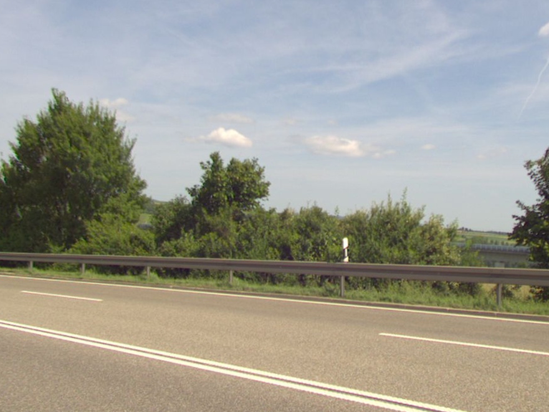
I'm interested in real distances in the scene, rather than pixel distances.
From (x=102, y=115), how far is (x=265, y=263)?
55.9 feet

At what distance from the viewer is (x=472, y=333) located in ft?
30.9

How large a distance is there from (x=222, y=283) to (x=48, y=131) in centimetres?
1584

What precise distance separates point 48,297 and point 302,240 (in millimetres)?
7343

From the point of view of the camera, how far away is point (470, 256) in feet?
55.5

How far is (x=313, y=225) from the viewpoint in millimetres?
19321

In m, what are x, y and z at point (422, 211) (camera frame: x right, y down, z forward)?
(4.27, 0.17, 17.65)

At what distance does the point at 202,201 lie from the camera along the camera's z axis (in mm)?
24204

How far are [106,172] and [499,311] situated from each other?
69.6ft

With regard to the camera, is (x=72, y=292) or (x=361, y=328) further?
(x=72, y=292)

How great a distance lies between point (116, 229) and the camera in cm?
2682

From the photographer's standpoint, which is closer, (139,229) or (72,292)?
(72,292)

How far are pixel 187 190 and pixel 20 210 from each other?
14290mm

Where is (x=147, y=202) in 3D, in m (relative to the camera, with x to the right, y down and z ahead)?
(-6.31, -0.13, 31.65)

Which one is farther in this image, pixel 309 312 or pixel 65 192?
pixel 65 192

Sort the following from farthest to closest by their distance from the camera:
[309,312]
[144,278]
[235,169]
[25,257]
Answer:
[25,257] → [235,169] → [144,278] → [309,312]

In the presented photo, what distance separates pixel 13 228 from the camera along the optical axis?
33.3 m

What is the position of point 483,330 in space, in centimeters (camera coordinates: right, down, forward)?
(335, 193, 970)

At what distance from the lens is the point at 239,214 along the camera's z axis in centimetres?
2401

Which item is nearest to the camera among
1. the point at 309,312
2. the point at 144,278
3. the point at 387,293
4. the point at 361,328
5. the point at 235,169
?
the point at 361,328

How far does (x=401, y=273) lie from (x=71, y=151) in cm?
1906

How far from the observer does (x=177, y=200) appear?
25.5 meters

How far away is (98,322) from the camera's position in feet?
37.2
